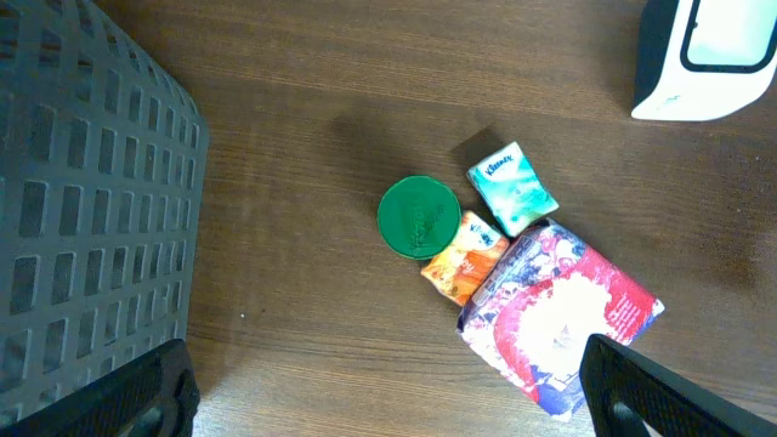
Query: Please report the offset of the teal packet from the fingertips as a signed x, y, z triple in millimeters along the camera axes x right, y down, z forward.
Result: (104, -73, 266)
Query: Give the green lid's location relative to the fingertip point as (x, y, z) in millimeters; axes follow the camera with x right, y down, z forward.
Result: (23, -40, 214)
